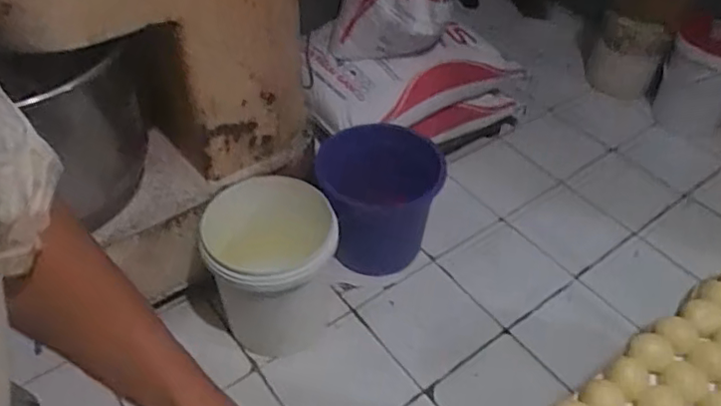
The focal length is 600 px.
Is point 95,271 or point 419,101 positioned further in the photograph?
point 419,101

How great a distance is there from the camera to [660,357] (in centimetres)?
66.1

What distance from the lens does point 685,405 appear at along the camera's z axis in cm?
62.8

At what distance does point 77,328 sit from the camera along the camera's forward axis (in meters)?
0.40

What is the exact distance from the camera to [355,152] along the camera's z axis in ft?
5.22

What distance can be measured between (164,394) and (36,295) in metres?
0.11

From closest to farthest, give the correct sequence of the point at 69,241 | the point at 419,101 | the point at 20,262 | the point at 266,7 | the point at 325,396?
1. the point at 20,262
2. the point at 69,241
3. the point at 266,7
4. the point at 325,396
5. the point at 419,101

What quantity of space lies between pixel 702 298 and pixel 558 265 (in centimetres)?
108.9

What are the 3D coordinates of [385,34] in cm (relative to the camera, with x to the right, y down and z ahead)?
(7.6, -50.0, 175.9)

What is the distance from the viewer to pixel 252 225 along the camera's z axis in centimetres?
153.3

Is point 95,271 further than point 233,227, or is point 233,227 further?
point 233,227

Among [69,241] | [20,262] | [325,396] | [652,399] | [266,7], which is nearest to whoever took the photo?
[20,262]

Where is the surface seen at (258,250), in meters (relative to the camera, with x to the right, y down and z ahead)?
(-0.260, 0.122, 1.533)

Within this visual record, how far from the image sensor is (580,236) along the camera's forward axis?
1.85 m

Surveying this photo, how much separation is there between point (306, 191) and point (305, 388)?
0.49m

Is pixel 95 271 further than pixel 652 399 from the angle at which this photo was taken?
No

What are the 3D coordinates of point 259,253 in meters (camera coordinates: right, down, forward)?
(-0.257, 0.129, 1.533)

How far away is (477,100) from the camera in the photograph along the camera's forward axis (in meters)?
1.98

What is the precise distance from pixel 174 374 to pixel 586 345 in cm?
175.7

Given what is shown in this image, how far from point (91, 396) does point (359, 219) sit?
743 millimetres

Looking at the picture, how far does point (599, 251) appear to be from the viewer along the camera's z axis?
1790 mm

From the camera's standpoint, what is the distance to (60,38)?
106.4cm

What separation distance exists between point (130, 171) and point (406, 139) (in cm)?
71.3
